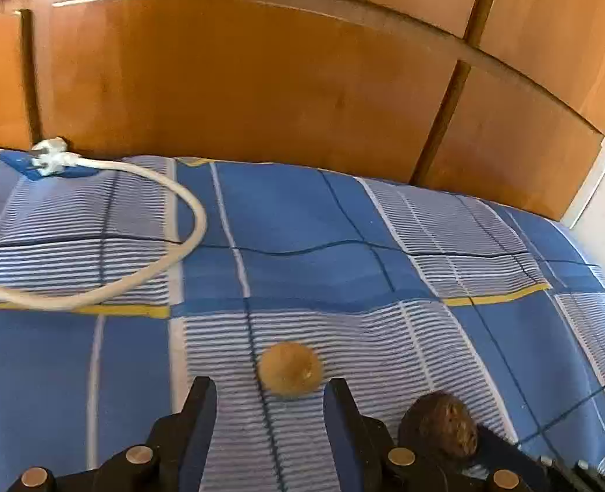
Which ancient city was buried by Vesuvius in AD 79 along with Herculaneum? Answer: Pompeii
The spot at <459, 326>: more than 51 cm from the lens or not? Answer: no
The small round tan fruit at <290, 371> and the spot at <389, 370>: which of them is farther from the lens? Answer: spot at <389, 370>
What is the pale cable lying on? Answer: the checked fabric
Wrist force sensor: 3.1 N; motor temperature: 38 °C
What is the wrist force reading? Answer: 3.1 N
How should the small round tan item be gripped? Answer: gently, around its sides
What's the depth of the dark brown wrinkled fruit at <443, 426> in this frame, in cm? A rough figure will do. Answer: 14
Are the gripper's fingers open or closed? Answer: open
